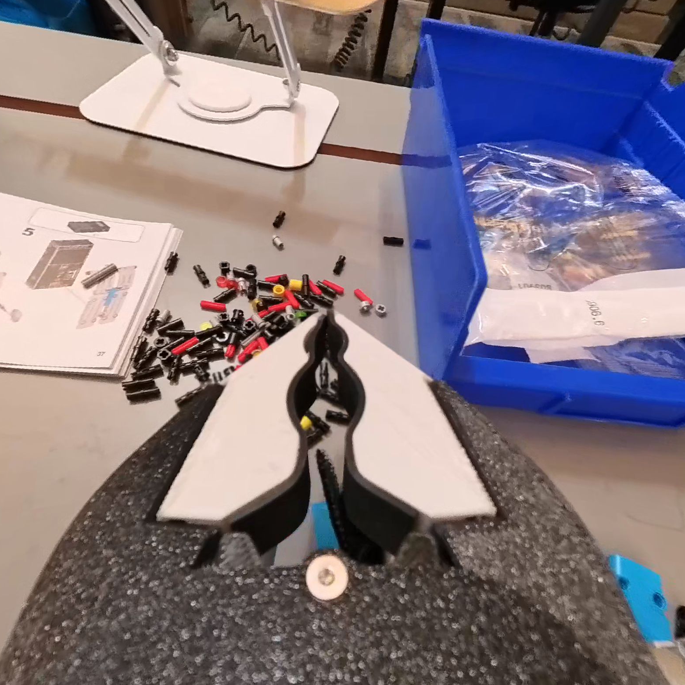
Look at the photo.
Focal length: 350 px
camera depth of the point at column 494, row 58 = 30.1 cm
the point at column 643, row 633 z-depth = 15.8 cm
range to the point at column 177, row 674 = 4.1 cm
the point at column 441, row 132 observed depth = 20.5 cm
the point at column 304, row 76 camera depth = 43.5 cm
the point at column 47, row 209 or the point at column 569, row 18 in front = The point at column 47, row 209
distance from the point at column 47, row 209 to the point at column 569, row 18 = 302.0 cm
